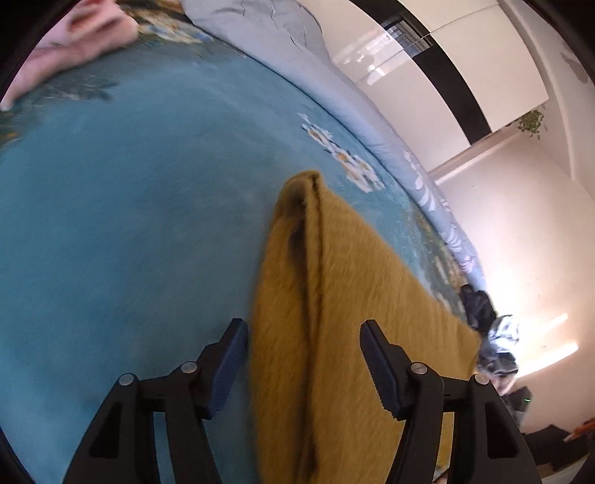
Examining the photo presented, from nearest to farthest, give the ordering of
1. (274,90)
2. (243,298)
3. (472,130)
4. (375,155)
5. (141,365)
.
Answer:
(141,365)
(243,298)
(274,90)
(375,155)
(472,130)

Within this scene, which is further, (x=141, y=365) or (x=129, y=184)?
(x=129, y=184)

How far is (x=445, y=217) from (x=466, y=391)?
79.8 centimetres

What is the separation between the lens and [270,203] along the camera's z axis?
7.92 inches

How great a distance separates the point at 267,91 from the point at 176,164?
0.273m

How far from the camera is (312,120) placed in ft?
1.237

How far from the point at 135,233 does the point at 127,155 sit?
2.79 inches

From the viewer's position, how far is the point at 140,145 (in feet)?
0.437

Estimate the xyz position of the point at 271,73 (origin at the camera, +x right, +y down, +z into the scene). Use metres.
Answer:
(-0.062, -0.404, 0.374)

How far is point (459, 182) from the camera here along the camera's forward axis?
7.382 feet

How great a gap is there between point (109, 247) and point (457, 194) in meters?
3.029

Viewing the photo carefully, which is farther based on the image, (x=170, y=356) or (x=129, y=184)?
(x=129, y=184)

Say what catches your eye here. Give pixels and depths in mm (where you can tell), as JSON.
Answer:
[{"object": "mustard knit sweater", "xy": [353, 298]}, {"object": "pink garment", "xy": [74, 41]}, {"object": "blue patterned bedspread", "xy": [130, 223], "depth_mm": 111}]

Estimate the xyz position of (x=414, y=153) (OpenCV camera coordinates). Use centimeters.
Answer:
(90.9, -84.7, 152.4)

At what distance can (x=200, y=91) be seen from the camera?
0.673ft

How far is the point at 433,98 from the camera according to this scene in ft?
3.767

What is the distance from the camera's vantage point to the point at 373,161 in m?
0.515

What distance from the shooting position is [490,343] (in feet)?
1.449
